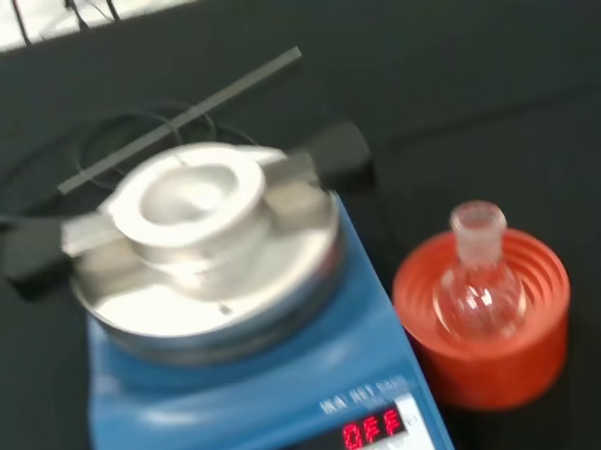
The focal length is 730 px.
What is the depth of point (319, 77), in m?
0.65
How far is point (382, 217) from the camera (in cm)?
51.6
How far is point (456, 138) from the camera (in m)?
0.57
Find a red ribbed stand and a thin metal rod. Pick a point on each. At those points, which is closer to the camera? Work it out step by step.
Red ribbed stand: pixel (504, 374), depth ≈ 37.4 cm
Thin metal rod: pixel (259, 74), depth ≈ 67.0 cm
Comparison: 37.4 < 67.0
Closer: red ribbed stand
